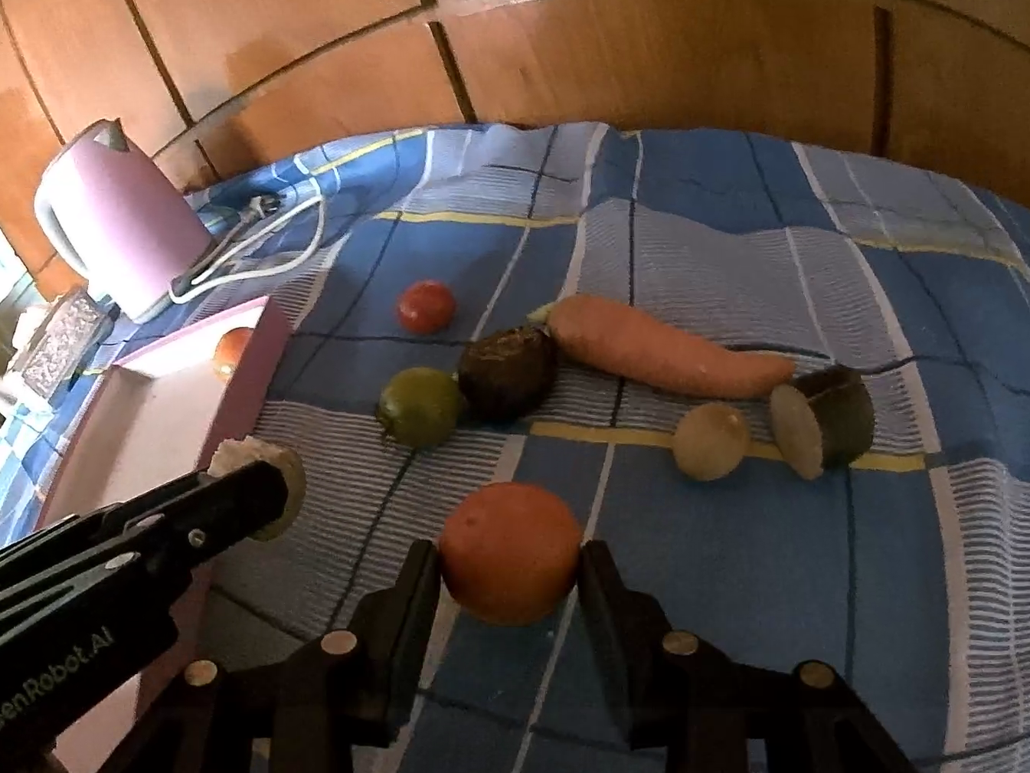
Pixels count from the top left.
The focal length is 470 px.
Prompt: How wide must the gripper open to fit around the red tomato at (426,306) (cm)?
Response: Maybe 3.0 centimeters.

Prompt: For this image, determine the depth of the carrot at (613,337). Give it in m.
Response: I'd say 0.181 meters.

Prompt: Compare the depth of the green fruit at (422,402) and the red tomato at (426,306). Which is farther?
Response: That's the red tomato.

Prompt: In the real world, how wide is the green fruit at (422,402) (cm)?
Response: Just about 3.2 centimeters.

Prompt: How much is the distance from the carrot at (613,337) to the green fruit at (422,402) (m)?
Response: Just about 0.079 meters.

